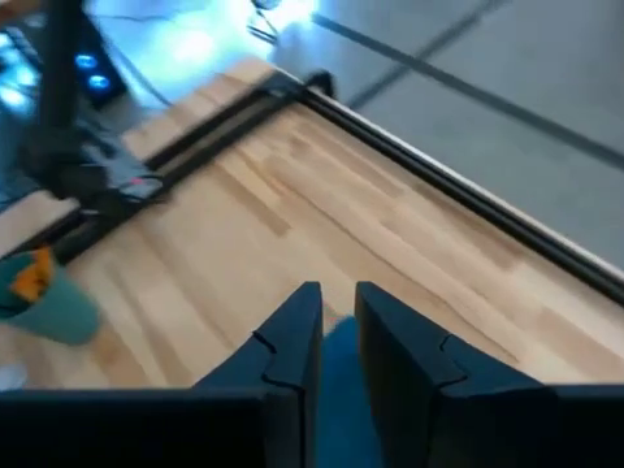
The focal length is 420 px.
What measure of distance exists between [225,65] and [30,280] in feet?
7.144

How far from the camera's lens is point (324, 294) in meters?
0.537

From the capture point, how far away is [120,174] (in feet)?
2.180

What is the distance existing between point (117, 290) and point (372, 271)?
13.84 inches

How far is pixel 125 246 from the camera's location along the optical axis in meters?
0.625

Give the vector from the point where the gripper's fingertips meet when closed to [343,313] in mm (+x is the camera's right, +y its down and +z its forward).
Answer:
(30, 80, 409)

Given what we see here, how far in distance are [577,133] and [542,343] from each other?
162.3 cm

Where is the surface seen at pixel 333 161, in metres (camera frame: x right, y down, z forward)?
(0.033, -0.112, 0.659)

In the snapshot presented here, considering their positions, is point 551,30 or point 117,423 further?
point 551,30

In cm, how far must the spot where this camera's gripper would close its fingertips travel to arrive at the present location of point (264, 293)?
44.8

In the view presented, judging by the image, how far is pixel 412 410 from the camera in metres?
0.070

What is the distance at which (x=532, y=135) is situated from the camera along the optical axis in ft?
5.809

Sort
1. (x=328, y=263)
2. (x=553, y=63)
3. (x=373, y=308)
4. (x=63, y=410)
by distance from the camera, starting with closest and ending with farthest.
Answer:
1. (x=63, y=410)
2. (x=373, y=308)
3. (x=328, y=263)
4. (x=553, y=63)

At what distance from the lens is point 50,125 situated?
51.8 cm

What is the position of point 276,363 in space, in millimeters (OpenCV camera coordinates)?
(-5, 20, 65)

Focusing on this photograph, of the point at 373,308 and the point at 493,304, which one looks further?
the point at 493,304

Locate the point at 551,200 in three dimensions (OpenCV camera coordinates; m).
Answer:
(0.896, -0.124, 1.582)

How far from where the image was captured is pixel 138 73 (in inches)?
96.93

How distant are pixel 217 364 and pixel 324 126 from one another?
0.414m

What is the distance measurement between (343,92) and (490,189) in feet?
2.874

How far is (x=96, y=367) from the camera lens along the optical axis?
523 millimetres

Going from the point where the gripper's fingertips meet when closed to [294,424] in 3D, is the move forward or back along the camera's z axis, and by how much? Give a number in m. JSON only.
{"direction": "back", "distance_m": 0.062}

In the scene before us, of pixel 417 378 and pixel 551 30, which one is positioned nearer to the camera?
pixel 417 378

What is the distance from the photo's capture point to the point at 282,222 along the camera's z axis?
0.608 m

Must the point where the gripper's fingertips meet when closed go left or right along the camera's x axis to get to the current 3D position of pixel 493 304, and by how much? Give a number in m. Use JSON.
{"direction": "right", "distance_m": 0.204}

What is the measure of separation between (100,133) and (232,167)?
0.265 m

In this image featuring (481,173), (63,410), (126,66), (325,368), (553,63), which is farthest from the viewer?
(126,66)
